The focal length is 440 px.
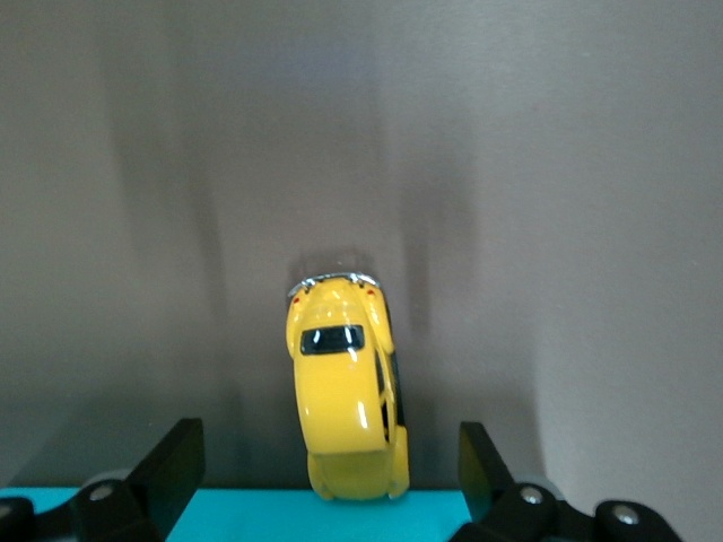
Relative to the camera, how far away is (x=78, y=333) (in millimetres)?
217

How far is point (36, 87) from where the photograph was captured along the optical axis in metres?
0.196

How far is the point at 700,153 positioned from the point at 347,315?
15.7 cm

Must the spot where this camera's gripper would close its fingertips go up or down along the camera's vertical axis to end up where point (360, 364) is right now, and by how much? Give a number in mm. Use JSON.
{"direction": "up", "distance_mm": 23}

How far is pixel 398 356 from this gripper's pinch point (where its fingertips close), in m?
0.053

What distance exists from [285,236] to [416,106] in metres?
0.080

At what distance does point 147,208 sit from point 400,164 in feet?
0.387

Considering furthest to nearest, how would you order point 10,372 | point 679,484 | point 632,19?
point 10,372 > point 679,484 > point 632,19

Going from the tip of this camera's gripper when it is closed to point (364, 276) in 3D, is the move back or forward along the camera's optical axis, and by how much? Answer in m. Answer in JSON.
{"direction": "forward", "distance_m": 0.033}

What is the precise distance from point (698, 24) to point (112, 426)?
31.8 centimetres

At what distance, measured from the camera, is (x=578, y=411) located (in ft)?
0.655

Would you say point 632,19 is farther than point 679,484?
No

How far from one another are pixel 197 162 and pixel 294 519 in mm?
169

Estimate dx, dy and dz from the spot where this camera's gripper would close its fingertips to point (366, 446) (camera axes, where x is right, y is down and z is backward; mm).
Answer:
(12, 12, -15)

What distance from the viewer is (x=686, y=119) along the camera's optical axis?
0.173 meters

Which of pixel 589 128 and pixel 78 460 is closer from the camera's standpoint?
pixel 589 128

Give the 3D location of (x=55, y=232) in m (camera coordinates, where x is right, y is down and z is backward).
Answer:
(-0.148, -0.020, -0.208)

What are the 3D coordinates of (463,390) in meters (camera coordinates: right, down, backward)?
(0.046, 0.055, -0.204)

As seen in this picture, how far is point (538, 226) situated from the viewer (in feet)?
0.611

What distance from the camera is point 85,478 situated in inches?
9.19

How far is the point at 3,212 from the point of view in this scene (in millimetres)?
209

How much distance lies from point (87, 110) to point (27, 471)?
0.195 metres

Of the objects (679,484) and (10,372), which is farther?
(10,372)

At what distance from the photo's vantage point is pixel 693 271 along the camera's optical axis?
0.602ft

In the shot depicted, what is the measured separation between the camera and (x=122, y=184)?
200mm

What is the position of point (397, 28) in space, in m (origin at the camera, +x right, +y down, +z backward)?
(0.013, -0.100, -0.177)

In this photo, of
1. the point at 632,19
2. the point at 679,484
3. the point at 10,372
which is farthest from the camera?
the point at 10,372
